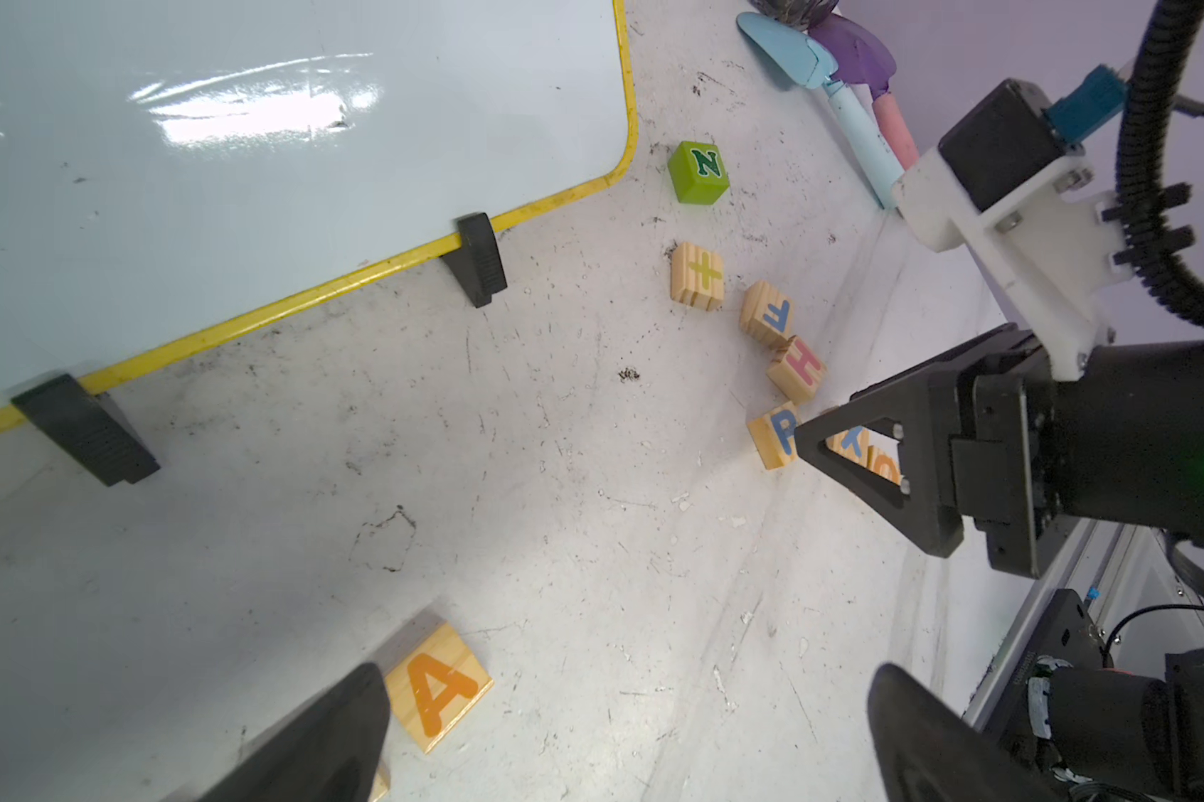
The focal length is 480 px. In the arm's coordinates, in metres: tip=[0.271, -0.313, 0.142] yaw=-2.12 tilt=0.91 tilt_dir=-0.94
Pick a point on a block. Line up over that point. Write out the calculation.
Block: pixel (439, 688)
Where the gripper would land: (504, 650)
Error right in the picture ≈ -0.026 m
Error up in the picture ≈ -0.011 m
Picture right, in the arm's axes = (cos(yaw), sin(yaw)) = (cos(-2.12), sin(-2.12)) = (-0.522, -0.853)
Picture up, in the arm's axes = (-sin(yaw), cos(yaw)) = (0.853, -0.522)
Move = error right × picture right + error up × picture up = -0.026 × (-0.522, -0.853) + (-0.011) × (0.853, -0.522) = (0.004, 0.028) m
Goal = tip + move = (0.271, -0.313) + (0.004, 0.028) = (0.275, -0.285) m
Length of the move = √(0.004² + 0.028²) = 0.028 m
Already lined up (within 0.02 m)? 0.028 ≥ 0.02, so no
